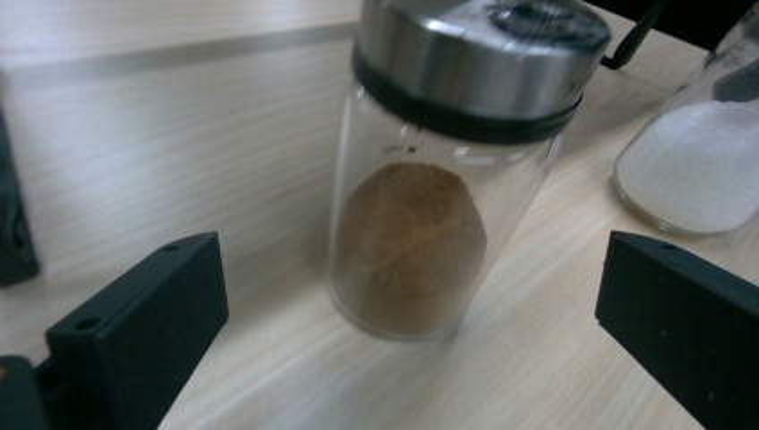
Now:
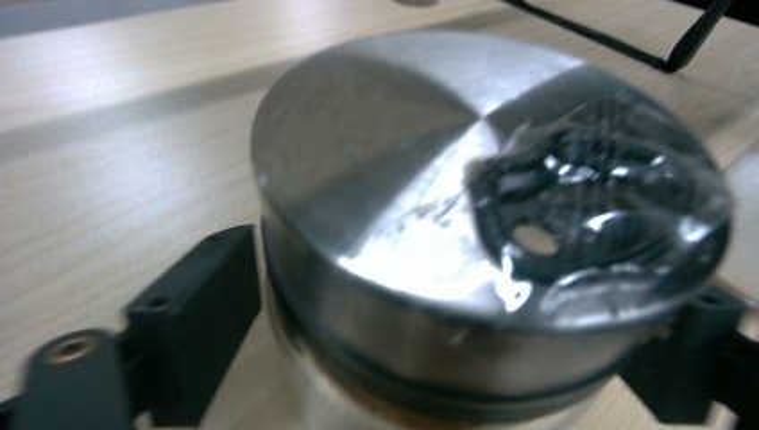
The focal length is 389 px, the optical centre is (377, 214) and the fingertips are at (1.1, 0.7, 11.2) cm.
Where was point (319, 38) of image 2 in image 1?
[291, 19]
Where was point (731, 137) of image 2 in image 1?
[652, 114]
